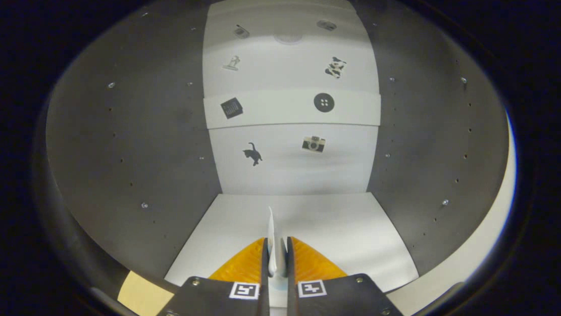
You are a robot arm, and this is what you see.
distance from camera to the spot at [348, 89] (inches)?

It's roughly 10.5 inches from the lens.

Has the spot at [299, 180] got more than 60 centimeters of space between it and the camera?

No

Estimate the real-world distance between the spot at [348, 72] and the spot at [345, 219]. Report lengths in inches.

Around 12.0 inches, point to point.

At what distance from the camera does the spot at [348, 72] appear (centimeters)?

The depth is 25.5 centimeters.

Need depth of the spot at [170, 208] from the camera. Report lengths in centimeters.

It's about 18.0 centimeters away.

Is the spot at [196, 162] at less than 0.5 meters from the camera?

Yes

